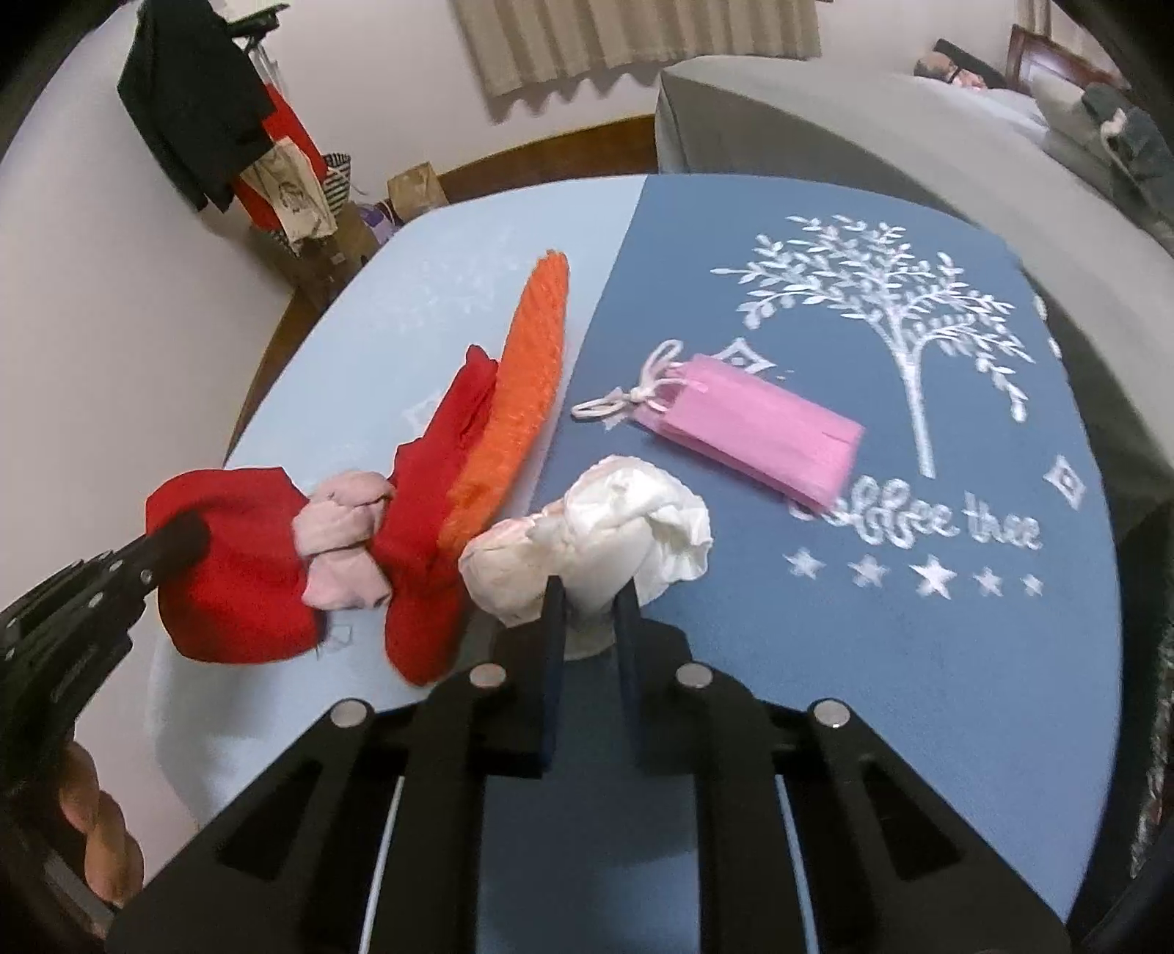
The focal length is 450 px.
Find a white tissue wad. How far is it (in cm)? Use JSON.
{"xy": [625, 521], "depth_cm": 12.0}
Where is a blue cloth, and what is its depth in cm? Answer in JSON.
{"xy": [902, 654], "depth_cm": 12.4}
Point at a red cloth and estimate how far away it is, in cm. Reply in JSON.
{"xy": [238, 607], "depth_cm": 13.3}
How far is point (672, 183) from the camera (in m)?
0.31
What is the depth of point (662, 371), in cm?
18.5
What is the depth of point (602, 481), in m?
0.13
